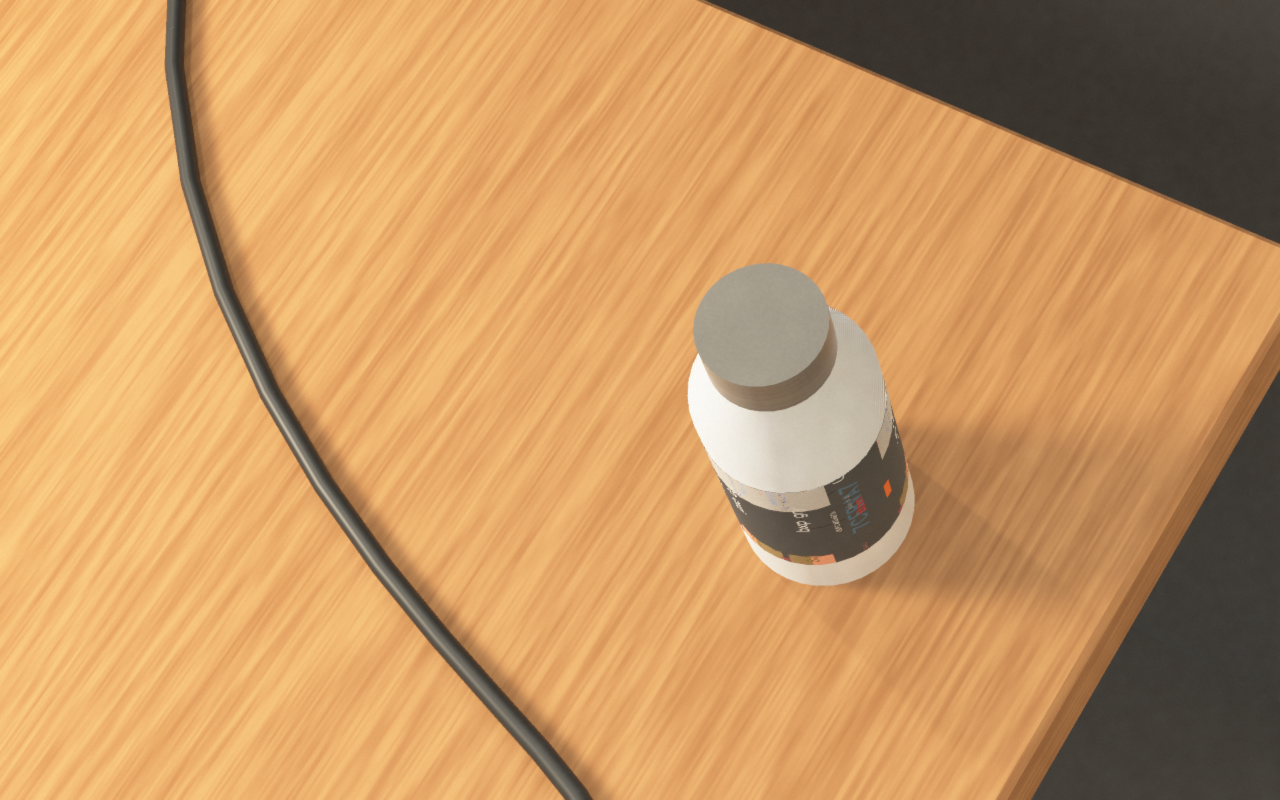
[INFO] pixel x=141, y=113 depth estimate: 0.703 meters.
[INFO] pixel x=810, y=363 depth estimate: 0.506 meters.
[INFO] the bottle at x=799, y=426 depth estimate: 0.522 meters.
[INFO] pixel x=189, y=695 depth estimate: 0.619 meters.
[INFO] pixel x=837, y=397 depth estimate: 0.523 meters.
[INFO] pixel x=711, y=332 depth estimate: 0.514 meters.
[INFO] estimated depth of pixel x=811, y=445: 0.525 meters.
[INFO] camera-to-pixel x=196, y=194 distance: 0.679 meters.
